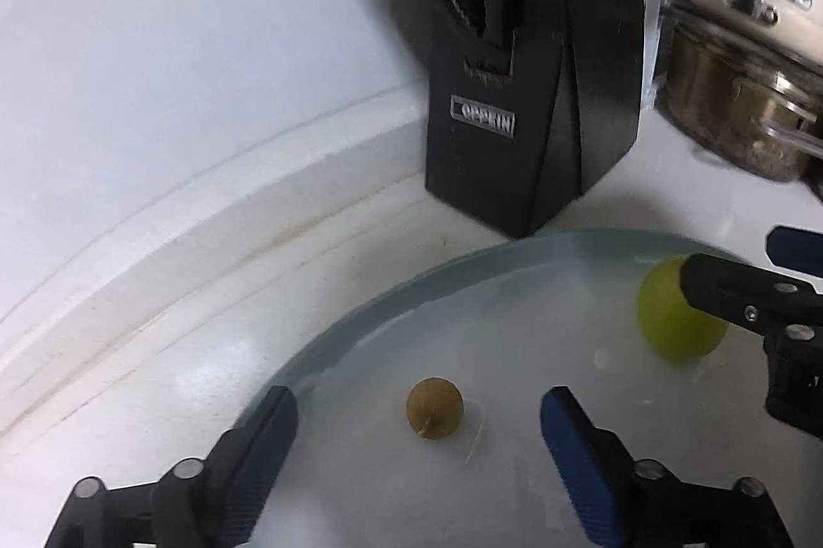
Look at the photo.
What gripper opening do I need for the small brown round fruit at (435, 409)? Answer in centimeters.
2.2 cm

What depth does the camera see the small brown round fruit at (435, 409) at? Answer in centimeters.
13.8 cm

